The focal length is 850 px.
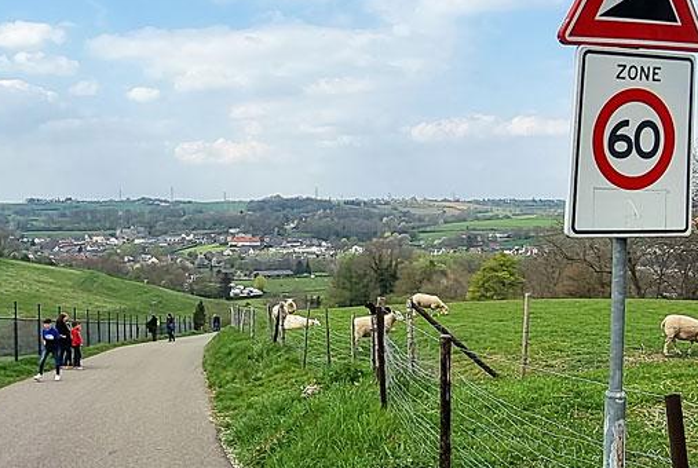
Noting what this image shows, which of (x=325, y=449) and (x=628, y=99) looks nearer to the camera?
(x=628, y=99)

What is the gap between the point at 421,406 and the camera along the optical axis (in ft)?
28.3

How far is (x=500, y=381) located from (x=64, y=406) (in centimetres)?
694

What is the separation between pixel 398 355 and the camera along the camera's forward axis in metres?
10.7

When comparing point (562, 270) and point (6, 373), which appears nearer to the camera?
point (6, 373)

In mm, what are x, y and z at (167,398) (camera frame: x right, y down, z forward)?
(-3191, 2892, 14624)

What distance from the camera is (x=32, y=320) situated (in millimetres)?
28617

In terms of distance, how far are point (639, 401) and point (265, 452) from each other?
4.78 m

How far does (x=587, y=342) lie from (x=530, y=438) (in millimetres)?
11488

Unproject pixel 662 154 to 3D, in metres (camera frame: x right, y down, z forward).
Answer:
(1.15, -0.28, 3.26)

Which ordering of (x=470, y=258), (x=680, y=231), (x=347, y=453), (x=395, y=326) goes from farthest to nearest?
(x=470, y=258) → (x=395, y=326) → (x=347, y=453) → (x=680, y=231)

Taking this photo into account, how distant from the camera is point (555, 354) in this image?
1659 centimetres

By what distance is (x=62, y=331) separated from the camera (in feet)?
67.8

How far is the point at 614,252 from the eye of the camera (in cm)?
322

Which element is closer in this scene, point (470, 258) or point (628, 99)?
point (628, 99)

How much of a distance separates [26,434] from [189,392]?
5250 millimetres

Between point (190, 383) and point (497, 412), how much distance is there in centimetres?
981

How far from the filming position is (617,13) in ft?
10.8

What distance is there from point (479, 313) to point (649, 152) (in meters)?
28.7

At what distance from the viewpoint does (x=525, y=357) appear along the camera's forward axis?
1390cm

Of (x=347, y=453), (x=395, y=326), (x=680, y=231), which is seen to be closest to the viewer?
(x=680, y=231)

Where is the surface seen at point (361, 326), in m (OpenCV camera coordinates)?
(0.26, 2.08, 18.82)

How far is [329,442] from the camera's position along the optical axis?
782cm
